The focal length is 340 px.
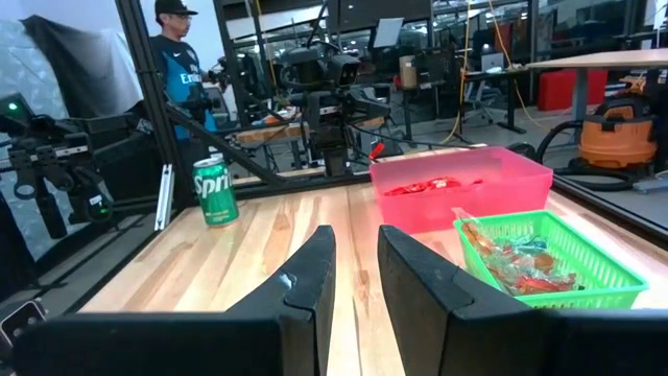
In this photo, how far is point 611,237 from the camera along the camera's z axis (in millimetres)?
422

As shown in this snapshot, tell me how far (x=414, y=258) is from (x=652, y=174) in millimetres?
3311

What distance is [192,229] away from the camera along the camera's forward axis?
0.66 meters

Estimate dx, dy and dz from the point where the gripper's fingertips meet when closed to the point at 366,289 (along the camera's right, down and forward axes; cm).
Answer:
(3.0, 10.3, 29.1)

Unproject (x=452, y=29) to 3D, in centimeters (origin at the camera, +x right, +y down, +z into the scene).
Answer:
(146.2, -189.2, 410.7)

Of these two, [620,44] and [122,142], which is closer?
[122,142]

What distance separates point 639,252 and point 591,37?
487.5 centimetres

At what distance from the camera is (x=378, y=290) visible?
1.294 ft

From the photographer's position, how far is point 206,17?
218.8 cm

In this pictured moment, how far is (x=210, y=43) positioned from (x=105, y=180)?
170.7 centimetres

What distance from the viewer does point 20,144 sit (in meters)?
0.62

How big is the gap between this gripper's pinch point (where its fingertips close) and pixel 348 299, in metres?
0.30

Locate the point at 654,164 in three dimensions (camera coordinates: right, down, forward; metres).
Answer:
(2.396, -0.158, 2.501)

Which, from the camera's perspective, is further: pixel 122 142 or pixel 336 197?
pixel 122 142

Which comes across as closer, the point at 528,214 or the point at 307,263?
the point at 307,263

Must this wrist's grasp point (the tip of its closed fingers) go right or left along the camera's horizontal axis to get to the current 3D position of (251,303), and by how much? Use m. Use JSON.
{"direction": "left", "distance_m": 0.025}

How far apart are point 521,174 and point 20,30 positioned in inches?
139.53

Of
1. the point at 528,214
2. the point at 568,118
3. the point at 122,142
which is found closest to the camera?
the point at 528,214

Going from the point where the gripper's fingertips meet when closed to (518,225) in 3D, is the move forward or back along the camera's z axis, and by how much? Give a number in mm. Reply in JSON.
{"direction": "forward", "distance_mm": 290}

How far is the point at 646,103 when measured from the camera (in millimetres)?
2475

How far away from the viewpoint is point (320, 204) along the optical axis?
2.258ft

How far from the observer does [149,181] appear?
2.929ft

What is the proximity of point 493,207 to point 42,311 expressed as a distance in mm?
595

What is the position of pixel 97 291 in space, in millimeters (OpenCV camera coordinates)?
(-335, 152, 483)

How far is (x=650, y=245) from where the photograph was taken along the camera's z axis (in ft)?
1.29

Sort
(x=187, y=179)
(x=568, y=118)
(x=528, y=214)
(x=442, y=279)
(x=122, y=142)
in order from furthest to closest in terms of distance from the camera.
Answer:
(x=568, y=118)
(x=122, y=142)
(x=187, y=179)
(x=528, y=214)
(x=442, y=279)

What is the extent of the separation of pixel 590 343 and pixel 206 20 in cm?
255.5
